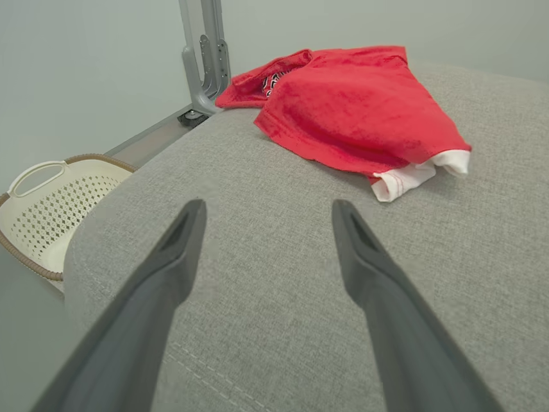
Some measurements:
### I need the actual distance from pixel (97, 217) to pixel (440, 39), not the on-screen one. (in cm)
roughly 75 cm

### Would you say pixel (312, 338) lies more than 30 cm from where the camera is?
no

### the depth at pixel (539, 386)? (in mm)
roughly 152 mm

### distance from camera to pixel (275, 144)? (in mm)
roughly 289 mm

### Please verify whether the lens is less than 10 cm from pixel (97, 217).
no

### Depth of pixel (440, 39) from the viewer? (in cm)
roughly 67 cm

